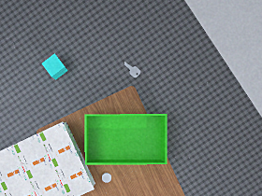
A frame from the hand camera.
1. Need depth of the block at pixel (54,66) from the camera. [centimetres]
Around 39.3 cm.
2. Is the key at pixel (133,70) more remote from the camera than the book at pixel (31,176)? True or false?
true
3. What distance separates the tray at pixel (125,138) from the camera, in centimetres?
About 41.8 cm from the camera.
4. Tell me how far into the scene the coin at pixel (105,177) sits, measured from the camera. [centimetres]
Somewhere near 40.6 cm.
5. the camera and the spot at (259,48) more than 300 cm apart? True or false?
false
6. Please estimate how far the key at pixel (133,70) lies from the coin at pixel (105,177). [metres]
Somewhere around 0.219 m.
